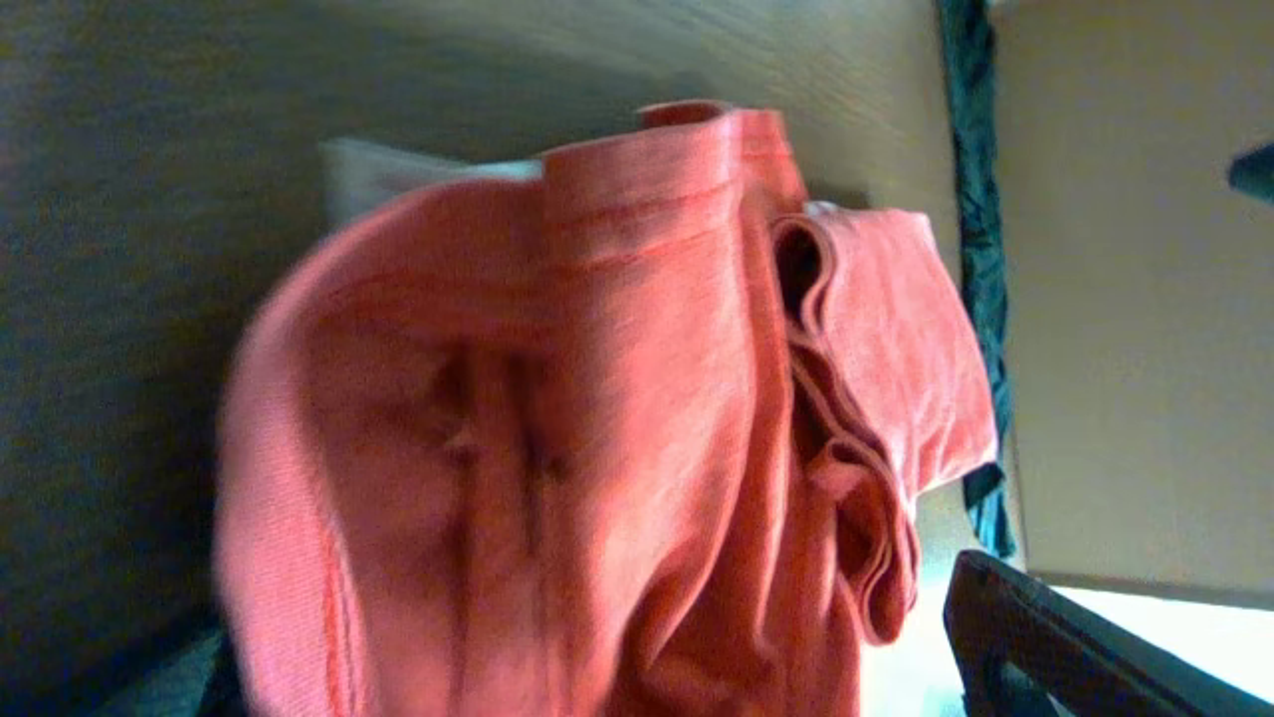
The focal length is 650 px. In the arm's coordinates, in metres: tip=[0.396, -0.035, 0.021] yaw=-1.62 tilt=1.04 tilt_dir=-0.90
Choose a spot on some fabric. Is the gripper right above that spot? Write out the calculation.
Fabric: pixel (608, 397)
Where the gripper would land: (574, 579)
Gap right in the picture ~ -0.007 m, after correcting for the viewing angle (in raw pixels, the point is right of the landing spot)
Gap up in the picture ~ 0.028 m
Picture right, in the arm's axes = (cos(yaw), sin(yaw)) = (cos(-1.62), sin(-1.62)) = (-0.049, -0.999)
Picture up, in the arm's axes = (-sin(yaw), cos(yaw)) = (0.999, -0.049)
Move = gap right * picture right + gap up * picture up = -0.007 * (-0.049, -0.999) + 0.028 * (0.999, -0.049) = (0.028, 0.006) m
New position = tip + move = (0.396, -0.035) + (0.028, 0.006) = (0.424, -0.029) m
Length of the move = sqrt(0.028**2 + 0.006**2) = 0.029 m
Lined up (within 0.02 m)? 0.029 >= 0.02, so no
